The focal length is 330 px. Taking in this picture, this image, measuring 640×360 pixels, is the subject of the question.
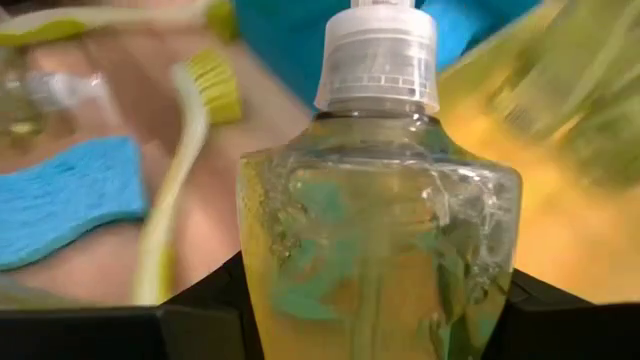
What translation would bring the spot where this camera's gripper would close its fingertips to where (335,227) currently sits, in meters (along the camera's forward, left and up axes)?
(-0.045, 0.009, 0.009)

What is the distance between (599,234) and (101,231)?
0.371 meters

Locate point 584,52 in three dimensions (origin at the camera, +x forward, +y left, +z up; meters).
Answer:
(0.230, -0.186, 0.092)

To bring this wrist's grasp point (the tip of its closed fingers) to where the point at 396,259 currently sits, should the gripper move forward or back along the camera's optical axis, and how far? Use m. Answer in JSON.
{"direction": "back", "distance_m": 0.045}

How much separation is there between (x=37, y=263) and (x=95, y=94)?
4.84 inches

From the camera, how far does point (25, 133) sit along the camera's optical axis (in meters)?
0.239

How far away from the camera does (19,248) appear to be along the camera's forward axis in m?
0.195

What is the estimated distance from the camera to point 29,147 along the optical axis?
0.801ft

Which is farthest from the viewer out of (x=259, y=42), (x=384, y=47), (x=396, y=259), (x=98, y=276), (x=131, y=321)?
(x=259, y=42)

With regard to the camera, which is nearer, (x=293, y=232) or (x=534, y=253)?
(x=293, y=232)

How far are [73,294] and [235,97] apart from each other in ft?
0.562

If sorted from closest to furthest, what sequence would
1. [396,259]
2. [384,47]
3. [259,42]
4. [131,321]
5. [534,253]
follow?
[131,321], [396,259], [384,47], [534,253], [259,42]

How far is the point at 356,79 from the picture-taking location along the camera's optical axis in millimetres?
86

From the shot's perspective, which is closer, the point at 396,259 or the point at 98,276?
the point at 396,259

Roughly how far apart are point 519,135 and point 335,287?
0.298m

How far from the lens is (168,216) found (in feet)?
0.694

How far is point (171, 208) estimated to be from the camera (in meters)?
0.215

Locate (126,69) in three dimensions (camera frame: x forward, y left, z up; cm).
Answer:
(28.7, 17.9, 9.9)

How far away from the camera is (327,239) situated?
0.212 ft

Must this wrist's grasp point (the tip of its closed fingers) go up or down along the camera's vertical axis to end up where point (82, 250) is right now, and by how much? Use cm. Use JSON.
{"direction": "down", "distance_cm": 2.8}

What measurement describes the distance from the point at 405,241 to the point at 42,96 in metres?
0.276

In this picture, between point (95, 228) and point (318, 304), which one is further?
point (95, 228)

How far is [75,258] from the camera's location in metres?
0.210

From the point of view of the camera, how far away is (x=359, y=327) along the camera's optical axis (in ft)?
0.211

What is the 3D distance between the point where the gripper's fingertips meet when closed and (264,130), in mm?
183

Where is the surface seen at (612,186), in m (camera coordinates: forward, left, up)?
(0.267, -0.239, -0.006)
